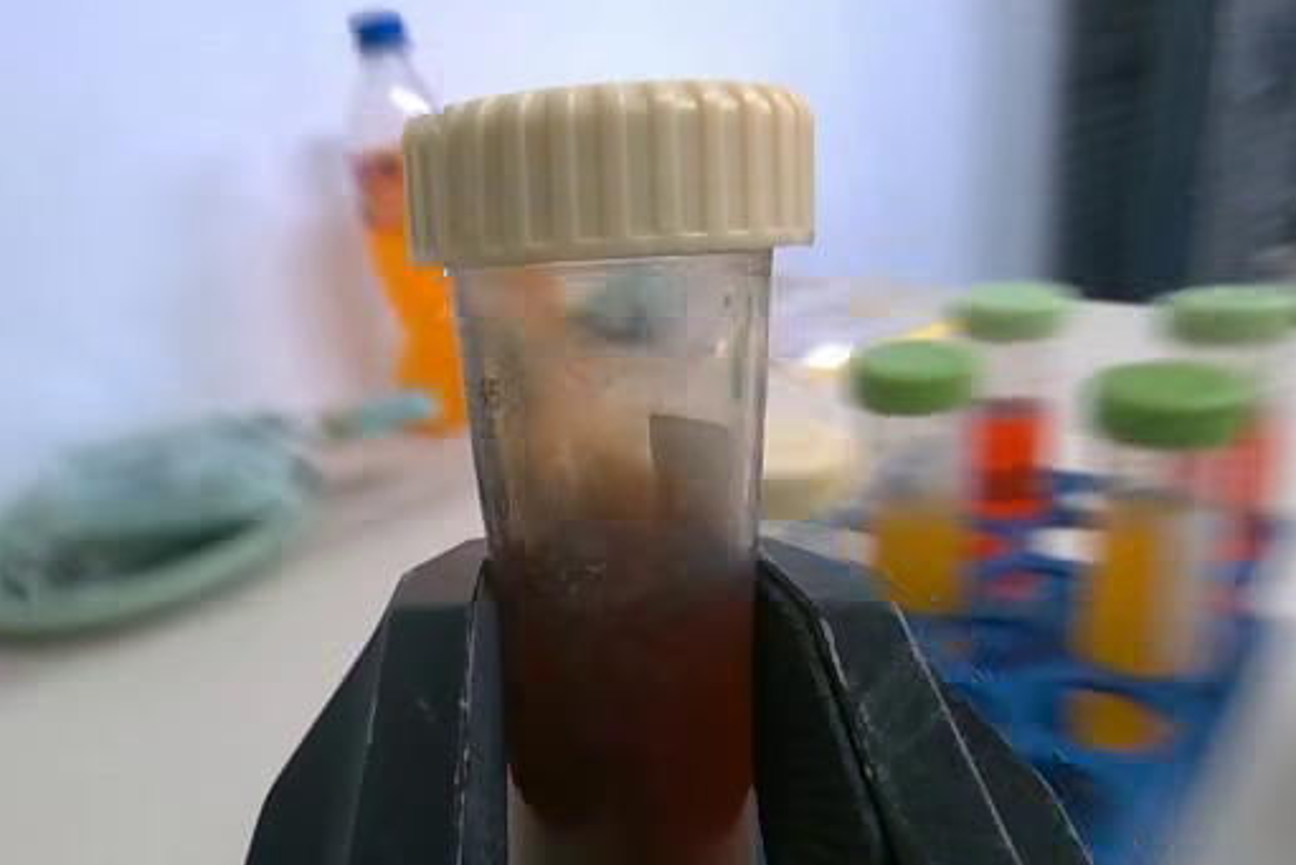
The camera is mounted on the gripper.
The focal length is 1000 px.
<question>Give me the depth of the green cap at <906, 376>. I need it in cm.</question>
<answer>26.9cm</answer>
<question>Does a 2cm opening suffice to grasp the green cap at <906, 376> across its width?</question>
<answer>no</answer>
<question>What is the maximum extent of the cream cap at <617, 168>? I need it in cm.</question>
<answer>3.1cm</answer>
